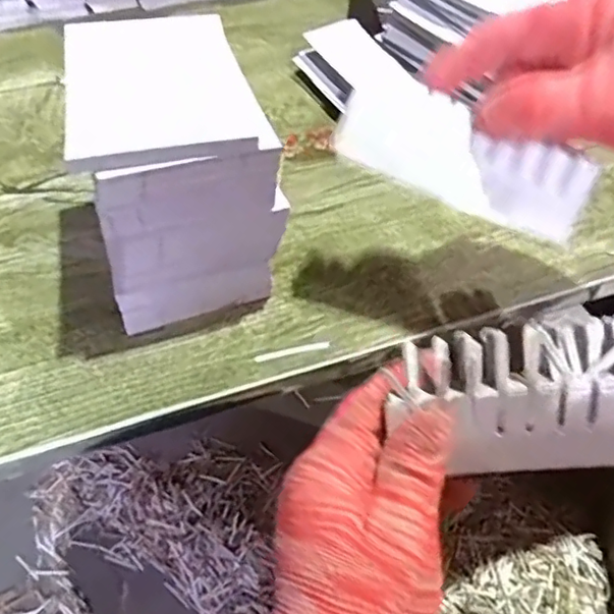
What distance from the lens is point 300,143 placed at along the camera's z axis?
0.425 meters

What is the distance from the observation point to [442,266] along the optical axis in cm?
35.5

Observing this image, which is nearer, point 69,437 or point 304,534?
point 304,534

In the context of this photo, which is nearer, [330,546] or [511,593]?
[330,546]

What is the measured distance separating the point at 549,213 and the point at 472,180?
0.122ft

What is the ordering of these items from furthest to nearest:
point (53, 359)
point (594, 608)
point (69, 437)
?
point (594, 608)
point (53, 359)
point (69, 437)

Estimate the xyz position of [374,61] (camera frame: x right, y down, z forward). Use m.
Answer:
(0.050, -0.181, 0.442)

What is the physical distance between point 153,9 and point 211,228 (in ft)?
1.191

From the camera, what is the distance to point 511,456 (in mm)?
245

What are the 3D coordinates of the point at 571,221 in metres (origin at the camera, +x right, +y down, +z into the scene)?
(0.120, -0.039, 0.272)

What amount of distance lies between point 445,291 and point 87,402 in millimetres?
200

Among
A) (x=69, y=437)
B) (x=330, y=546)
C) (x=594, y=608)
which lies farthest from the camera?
(x=594, y=608)

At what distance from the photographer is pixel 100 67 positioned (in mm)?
289

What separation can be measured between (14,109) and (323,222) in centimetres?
25.4

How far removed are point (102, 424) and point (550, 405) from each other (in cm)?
19.9

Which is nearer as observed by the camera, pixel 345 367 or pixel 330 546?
pixel 330 546

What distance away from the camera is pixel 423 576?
21.1 cm

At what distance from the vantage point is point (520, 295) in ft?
1.115

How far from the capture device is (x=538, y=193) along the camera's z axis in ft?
0.895

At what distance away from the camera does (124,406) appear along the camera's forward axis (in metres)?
0.289

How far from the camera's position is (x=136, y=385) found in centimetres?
29.7

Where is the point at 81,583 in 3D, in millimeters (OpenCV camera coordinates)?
(-261, 322, 694)
